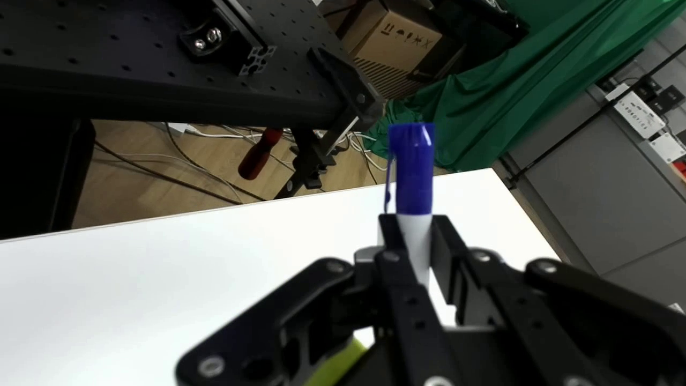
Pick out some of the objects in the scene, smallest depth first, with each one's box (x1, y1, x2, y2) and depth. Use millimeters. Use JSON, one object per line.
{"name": "red screwdriver handle", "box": [238, 128, 283, 180], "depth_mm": 523}
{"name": "cardboard box", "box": [327, 0, 462, 99], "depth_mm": 2032}
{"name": "green cloth", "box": [366, 0, 686, 171], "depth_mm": 2256}
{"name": "white box", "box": [651, 133, 686, 163], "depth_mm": 2269}
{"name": "white box", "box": [605, 83, 666, 139], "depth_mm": 2296}

